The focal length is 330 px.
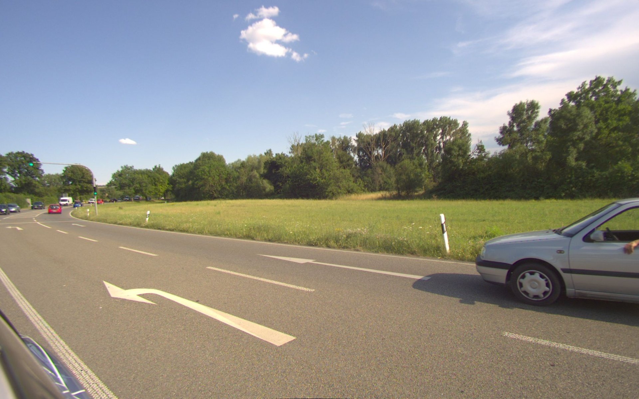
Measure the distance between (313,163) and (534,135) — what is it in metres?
36.5

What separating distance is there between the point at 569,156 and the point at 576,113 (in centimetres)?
477

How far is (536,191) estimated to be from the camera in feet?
116

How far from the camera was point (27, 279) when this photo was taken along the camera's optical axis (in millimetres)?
6876

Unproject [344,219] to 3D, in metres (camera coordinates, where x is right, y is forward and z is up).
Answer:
(1.67, 18.24, -1.15)

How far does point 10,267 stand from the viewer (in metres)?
8.22

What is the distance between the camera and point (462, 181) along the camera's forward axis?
42.9m

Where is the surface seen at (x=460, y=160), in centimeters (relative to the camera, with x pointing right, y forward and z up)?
(1866, 4259, 473)

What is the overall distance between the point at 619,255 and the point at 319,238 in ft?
26.1

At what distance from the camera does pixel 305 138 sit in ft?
223

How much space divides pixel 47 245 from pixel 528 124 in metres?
46.1

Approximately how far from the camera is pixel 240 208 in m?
32.7

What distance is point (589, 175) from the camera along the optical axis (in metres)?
31.9

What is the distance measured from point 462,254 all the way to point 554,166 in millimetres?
34873

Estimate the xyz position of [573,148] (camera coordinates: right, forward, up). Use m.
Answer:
(25.66, 32.89, 4.83)

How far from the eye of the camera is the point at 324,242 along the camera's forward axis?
421 inches

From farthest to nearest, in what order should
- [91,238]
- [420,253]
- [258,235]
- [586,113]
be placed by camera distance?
[586,113]
[91,238]
[258,235]
[420,253]

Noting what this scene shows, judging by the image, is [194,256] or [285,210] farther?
[285,210]

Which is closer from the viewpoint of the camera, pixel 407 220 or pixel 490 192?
pixel 407 220

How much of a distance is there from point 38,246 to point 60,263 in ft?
18.2

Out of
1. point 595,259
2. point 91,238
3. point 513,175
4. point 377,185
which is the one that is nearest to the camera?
point 595,259

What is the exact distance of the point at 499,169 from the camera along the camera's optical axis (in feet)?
126

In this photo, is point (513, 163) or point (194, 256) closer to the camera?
point (194, 256)
